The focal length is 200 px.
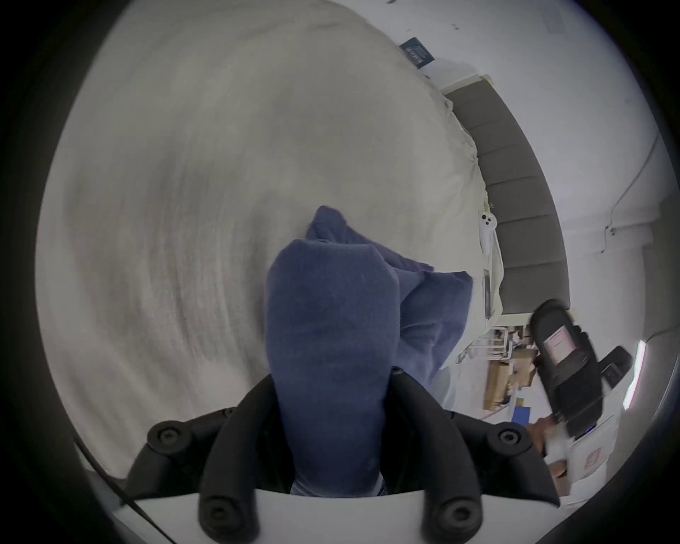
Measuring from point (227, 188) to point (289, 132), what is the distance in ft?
0.247

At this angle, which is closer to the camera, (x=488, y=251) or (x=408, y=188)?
(x=408, y=188)

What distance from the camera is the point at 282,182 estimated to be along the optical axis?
13.3 cm

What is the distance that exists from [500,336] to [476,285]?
3486mm

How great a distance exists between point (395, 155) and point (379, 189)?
81 mm

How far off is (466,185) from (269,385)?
1.982 feet

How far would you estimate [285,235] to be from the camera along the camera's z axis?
0.440 ft

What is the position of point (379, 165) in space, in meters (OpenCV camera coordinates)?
(0.046, -0.126, 0.212)

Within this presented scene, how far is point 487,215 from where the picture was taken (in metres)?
0.484

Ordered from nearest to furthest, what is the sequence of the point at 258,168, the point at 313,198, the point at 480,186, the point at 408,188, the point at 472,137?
the point at 258,168, the point at 313,198, the point at 408,188, the point at 480,186, the point at 472,137

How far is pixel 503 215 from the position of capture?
55.2cm

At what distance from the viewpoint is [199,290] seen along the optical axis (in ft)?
0.313

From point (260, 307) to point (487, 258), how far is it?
672 mm

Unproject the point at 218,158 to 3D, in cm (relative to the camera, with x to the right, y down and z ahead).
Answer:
(-8.0, -7.5, 10.2)

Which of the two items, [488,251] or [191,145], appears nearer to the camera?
[191,145]

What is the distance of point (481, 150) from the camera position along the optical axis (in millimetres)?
592

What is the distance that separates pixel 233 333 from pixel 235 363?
1.9 cm

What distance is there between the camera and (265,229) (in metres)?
0.125

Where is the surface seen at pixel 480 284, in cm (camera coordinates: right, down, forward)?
(37.7, 3.1, 45.9)

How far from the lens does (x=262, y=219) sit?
0.123 metres

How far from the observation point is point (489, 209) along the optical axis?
22.11 inches

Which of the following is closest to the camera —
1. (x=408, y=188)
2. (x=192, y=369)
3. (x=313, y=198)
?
(x=192, y=369)

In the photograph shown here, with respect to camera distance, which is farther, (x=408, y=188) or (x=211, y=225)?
(x=408, y=188)
